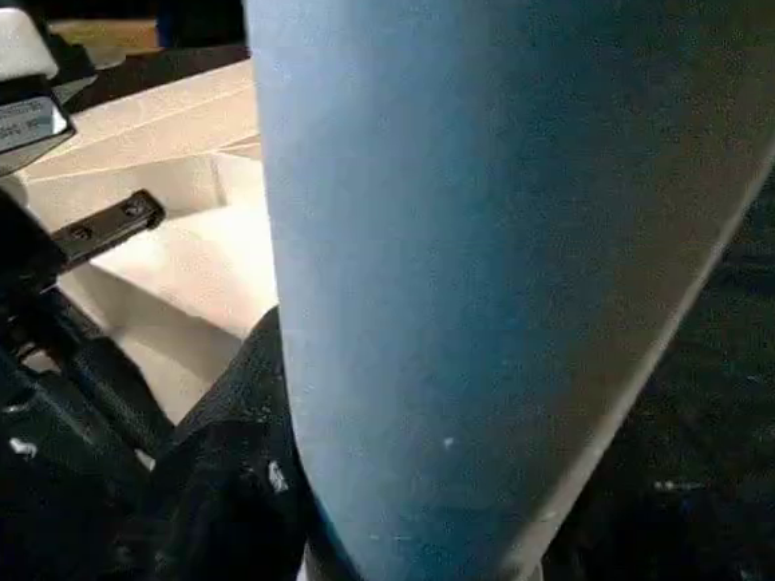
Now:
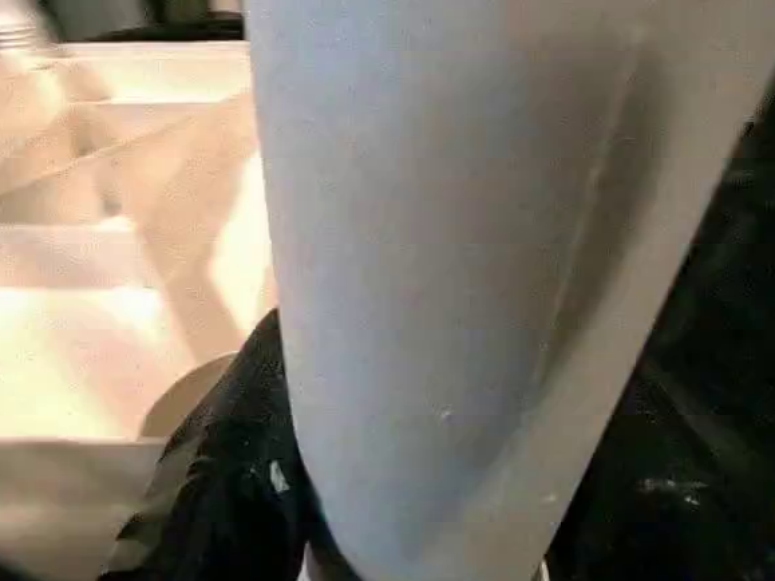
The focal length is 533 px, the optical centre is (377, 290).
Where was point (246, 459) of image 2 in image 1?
on the gripper
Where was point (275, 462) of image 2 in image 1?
on the gripper
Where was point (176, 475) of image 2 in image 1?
on the gripper
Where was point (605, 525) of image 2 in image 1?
on the gripper
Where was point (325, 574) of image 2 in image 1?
on the gripper
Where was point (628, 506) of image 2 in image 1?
on the gripper
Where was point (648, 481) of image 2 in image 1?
on the gripper
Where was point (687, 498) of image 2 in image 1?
on the gripper
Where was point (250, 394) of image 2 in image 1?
on the gripper
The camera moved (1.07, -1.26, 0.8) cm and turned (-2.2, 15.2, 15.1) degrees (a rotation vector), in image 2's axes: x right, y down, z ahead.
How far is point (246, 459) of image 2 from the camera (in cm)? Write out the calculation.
Same point in image 1: it moves with the camera, so can't triangulate
Estimated depth ≈ 6.2 cm
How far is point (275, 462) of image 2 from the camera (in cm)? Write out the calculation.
Same point in image 1: it moves with the camera, so can't triangulate
Estimated depth ≈ 6.6 cm
